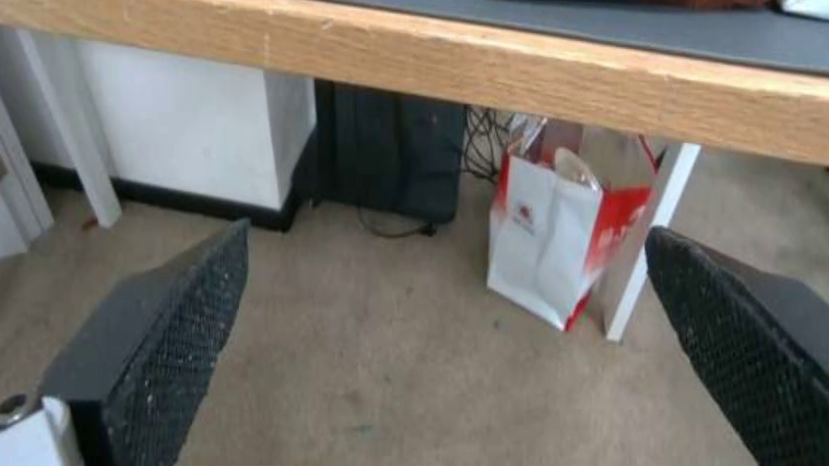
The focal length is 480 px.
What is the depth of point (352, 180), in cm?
127.9
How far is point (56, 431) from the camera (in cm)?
6.3
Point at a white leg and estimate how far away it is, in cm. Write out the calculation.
Position in the image: (59, 74)
Endpoints: (59, 129), (95, 115)
Size in the image = √((95 - 59)² + (129 - 115)²) = 39 px
Actual size ≈ 9.0 cm
Distance = focal length · actual size / size in the image = 480 · 9.0 / 39 = 110.8 cm
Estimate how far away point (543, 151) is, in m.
1.14
